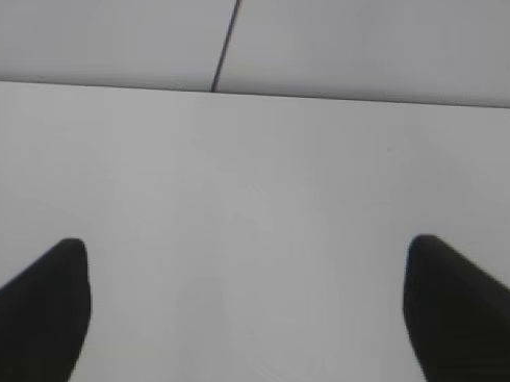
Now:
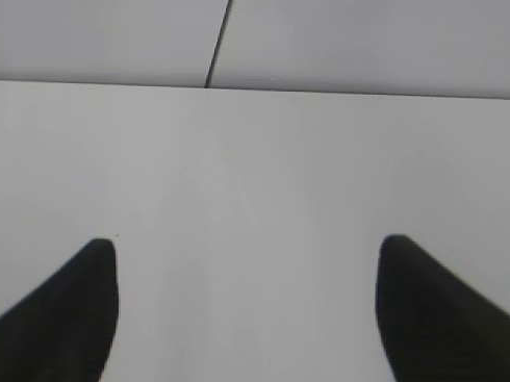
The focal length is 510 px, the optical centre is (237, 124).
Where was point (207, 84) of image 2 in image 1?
[213, 89]
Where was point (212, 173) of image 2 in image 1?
[218, 179]
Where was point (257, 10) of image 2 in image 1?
[265, 14]
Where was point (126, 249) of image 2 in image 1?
[128, 255]
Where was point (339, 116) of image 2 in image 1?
[348, 122]
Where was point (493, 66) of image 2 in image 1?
[506, 72]
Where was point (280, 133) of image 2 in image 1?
[287, 139]
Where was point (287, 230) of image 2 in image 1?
[294, 238]
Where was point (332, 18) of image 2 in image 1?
[341, 22]
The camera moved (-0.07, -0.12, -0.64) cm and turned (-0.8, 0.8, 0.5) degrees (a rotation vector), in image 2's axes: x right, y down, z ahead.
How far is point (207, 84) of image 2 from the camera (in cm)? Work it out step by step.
In image 1: (213, 89)
Lens distortion: small
Without the rotation = (213, 89) rotated by (0.8, -0.8, -0.5) degrees = (205, 82)
Disparity in x = 205 - 207 = -2 px, too small to triangulate
Depth ≈ 39.4 cm
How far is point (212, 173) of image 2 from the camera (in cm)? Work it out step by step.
In image 1: (218, 179)
Lens distortion: small
Without the rotation = (218, 179) rotated by (0.8, -0.8, -0.5) degrees = (211, 172)
Disparity in x = 211 - 212 = -1 px, too small to triangulate
Depth ≈ 34.0 cm
